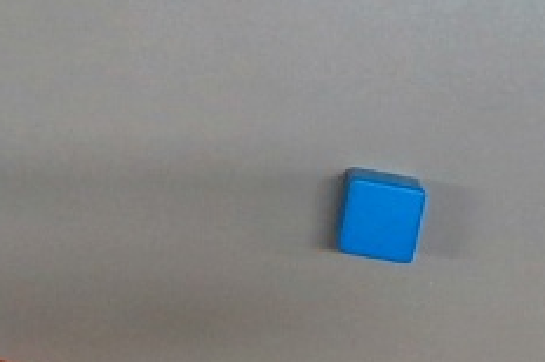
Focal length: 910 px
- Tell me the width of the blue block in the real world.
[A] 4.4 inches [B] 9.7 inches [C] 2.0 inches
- [C] 2.0 inches
